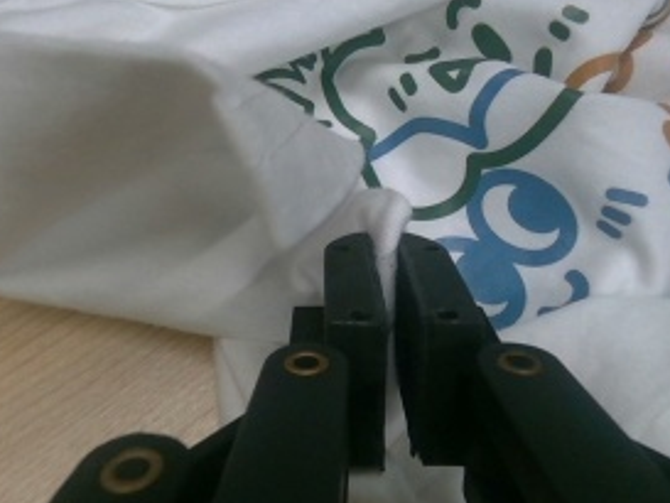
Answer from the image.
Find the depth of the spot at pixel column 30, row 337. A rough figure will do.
About 11 centimeters from the camera.
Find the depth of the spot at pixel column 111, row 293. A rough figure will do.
About 11 centimeters from the camera.
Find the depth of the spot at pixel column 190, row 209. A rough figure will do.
About 10 centimeters from the camera.
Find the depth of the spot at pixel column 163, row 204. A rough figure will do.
About 10 centimeters from the camera.
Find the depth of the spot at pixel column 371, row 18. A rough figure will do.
About 13 centimeters from the camera.
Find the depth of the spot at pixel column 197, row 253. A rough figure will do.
About 10 centimeters from the camera.
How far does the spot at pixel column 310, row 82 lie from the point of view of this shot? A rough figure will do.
It's 13 centimeters away.
